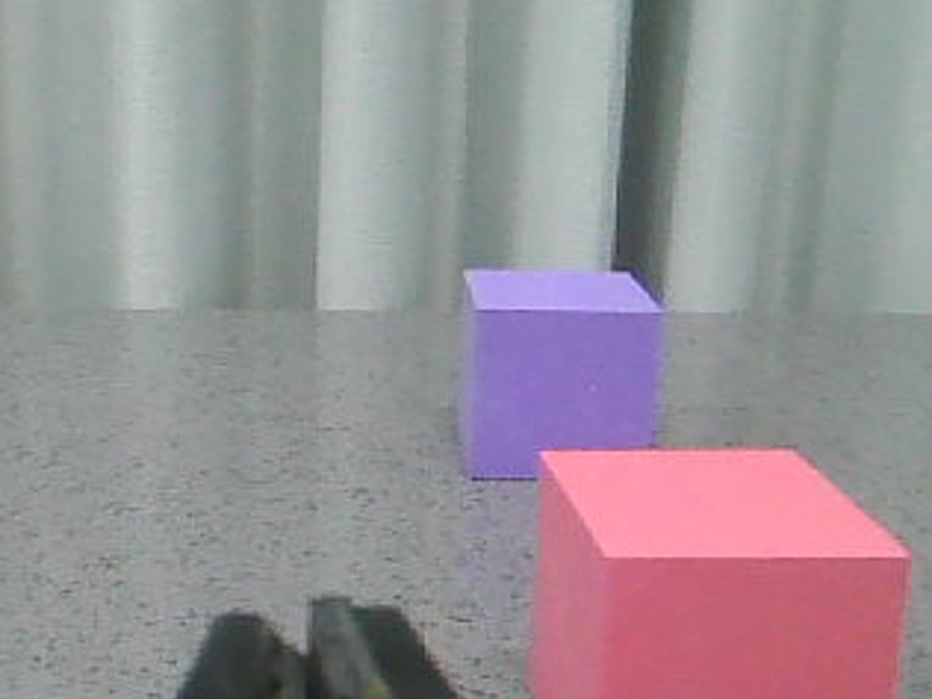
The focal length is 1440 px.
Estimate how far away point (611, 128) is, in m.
0.693
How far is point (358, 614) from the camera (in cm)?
11.8
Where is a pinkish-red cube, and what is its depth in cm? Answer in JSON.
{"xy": [721, 603], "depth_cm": 28.3}
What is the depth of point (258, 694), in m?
0.103
